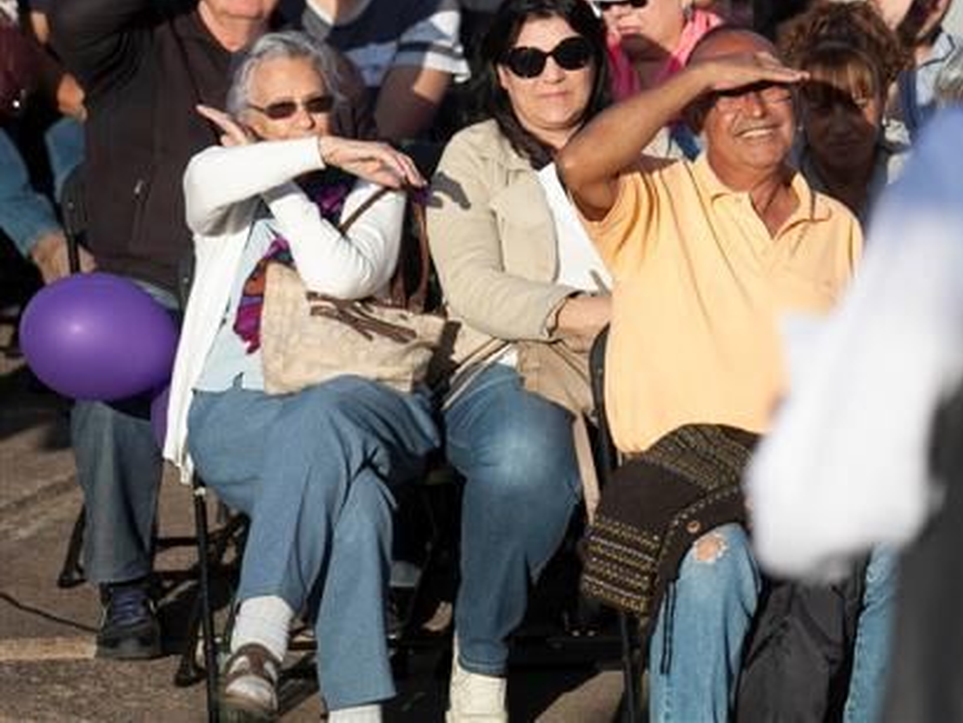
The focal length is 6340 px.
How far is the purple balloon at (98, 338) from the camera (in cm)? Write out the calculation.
Opposite edges: (18, 337), (178, 337)
Real size ≈ 32.2 cm
Apparent size = 178 - 18 = 160 px
Distance from the camera = focal length * real size / apparent size = 6340 * 32.2 / 160 = 1275.9 cm
